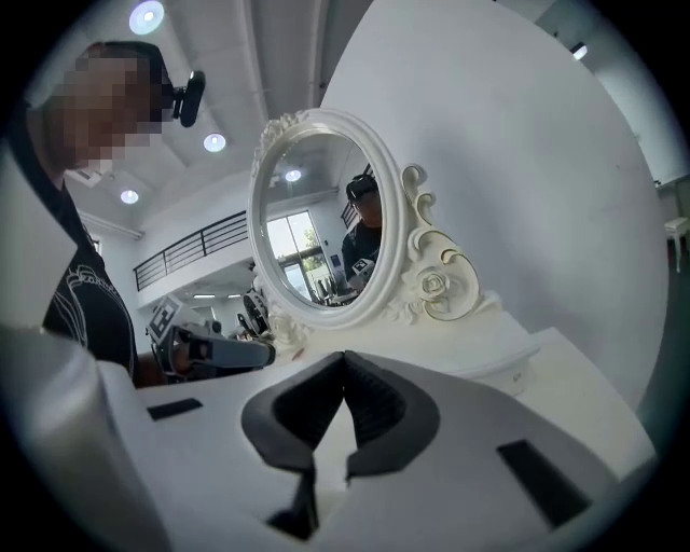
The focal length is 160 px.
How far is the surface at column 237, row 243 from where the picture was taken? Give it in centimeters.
About 386.4 cm.
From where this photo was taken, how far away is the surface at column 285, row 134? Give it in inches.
Approximately 16.1 in.
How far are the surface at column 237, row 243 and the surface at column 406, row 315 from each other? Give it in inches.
Estimated: 186.3 in.
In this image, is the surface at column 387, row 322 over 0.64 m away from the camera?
Nope.
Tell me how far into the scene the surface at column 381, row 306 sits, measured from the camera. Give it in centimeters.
Roughly 35.1 cm.
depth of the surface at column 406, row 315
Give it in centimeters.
Roughly 32.7 cm.
